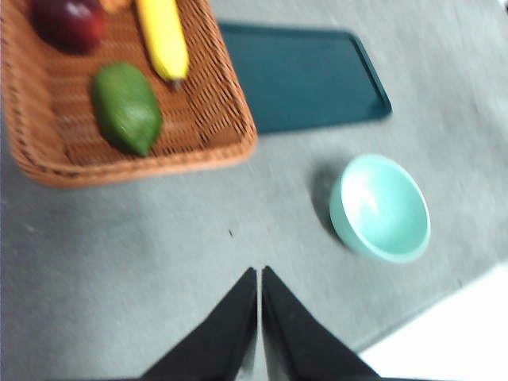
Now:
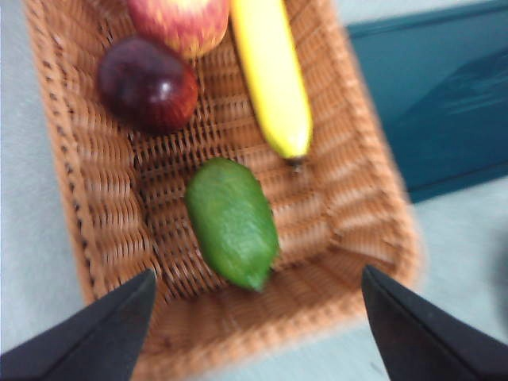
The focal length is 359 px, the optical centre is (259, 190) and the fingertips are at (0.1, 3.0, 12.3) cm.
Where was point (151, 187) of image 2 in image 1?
[60, 89]
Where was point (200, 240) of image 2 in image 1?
[101, 109]
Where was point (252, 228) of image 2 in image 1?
[142, 103]
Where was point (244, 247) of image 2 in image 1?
[135, 113]
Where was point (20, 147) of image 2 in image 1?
out of view
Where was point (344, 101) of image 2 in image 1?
[211, 44]
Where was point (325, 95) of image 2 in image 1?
[198, 43]
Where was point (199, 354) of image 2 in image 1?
[94, 169]
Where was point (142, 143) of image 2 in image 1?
[55, 59]
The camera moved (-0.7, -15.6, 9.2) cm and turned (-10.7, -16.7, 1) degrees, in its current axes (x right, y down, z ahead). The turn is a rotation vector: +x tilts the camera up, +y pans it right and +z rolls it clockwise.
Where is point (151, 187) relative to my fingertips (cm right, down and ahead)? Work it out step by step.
Match in image 1: (60, 89)
Lens distortion: small
Corrected for the turn = (60, 89) rotated by (10.7, 16.7, -1) degrees = (170, 30)
Disparity in y = 30 − 187 = -157 px
Pixels from centre = 30 − 190 = -160 px
Depth = (focal length × move down − pixels from centre × move ahead) / disparity = (359 × (-15.6) − (-160) × 9.2) / (-157) = (-5600.4 − (-1472)) / (-157) = -4128.4 / (-157) = 26.3 cm
Right of the camera = (x − centre x) × depth / focal length = (151 − 259) × 26.3 / 359 = -7.9 cm
Down from the camera = (y − centre y) × depth / focal length = (187 − 190) × 26.3 / 359 = -0.2 cm
Offset = (right, down, depth) − fingertips = (-7.9, -0.2, 26.3) − (0.1, 3.0, 12.3) = (-8.0, -3.2, 14.0) cm
Would closing now pinch that exact spot? no
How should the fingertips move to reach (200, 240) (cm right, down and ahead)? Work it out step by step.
Match in image 1: (101, 109)
Lens distortion: small
Corrected for the turn = (101, 109) rotated by (10.7, 16.7, -1) degrees = (207, 46)
Disparity in y = 46 − 240 = -194 px
Pixels from centre = 46 − 190 = -144 px
Depth = (focal length × move down − pixels from centre × move ahead) / disparity = (359 × (-15.6) − (-144) × 9.2) / (-194) = (-5600.4 − (-1324.8)) / (-194) = -4275.6 / (-194) = 22.0 cm
Right of the camera = (x − centre x) × depth / focal length = (200 − 259) × 22.0 / 359 = -3.6 cm
Down from the camera = (y − centre y) × depth / focal length = (240 − 190) × 22.0 / 359 = 3.1 cm
Offset = (right, down, depth) − fingertips = (-3.6, 3.1, 22.0) − (0.1, 3.0, 12.3) = (-3.7, 0.1, 9.7) cm
Would closing now pinch that exact spot? no
